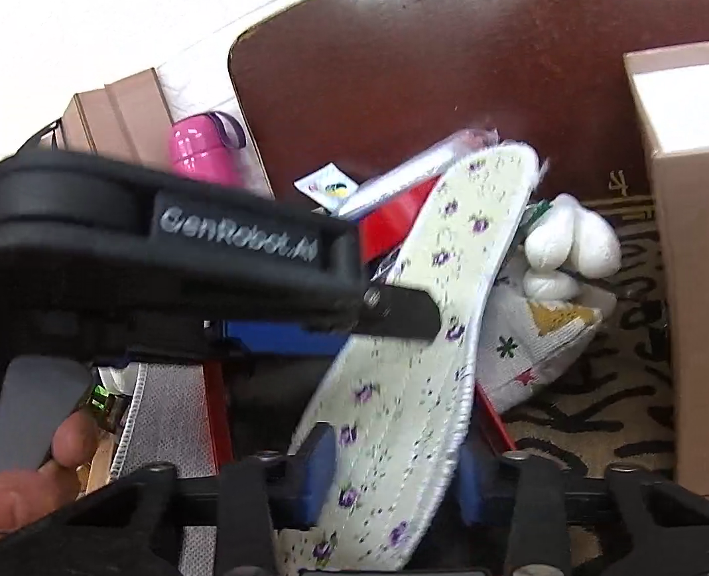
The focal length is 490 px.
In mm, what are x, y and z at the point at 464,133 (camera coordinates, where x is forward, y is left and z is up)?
(332, -76, 109)

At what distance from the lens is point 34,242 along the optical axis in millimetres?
69

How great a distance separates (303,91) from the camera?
0.43m

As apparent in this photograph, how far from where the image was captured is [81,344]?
11.4 centimetres

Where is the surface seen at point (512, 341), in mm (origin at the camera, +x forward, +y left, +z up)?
(175, -58, -19)

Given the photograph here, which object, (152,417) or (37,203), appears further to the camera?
(152,417)

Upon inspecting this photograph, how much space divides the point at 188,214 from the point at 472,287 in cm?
11.3

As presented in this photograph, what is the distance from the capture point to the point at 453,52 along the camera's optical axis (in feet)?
1.15

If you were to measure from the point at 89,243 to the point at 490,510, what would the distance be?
0.09 m

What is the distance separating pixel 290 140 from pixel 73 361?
38.1 centimetres

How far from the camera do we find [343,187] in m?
0.43

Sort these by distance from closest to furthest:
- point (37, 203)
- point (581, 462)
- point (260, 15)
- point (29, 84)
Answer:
point (37, 203) → point (581, 462) → point (260, 15) → point (29, 84)

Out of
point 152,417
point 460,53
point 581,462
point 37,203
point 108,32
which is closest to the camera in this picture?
point 37,203

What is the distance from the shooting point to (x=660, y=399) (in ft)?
0.56

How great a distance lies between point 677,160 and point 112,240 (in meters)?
0.11

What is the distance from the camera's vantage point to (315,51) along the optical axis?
0.40 m

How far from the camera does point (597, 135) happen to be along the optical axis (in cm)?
32.3

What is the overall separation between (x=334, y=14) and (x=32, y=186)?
1.238ft

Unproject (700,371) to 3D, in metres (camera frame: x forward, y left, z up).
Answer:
(0.105, -0.089, -0.021)

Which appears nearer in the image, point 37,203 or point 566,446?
point 37,203

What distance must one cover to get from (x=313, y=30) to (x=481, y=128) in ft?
0.57

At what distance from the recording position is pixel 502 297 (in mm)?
184
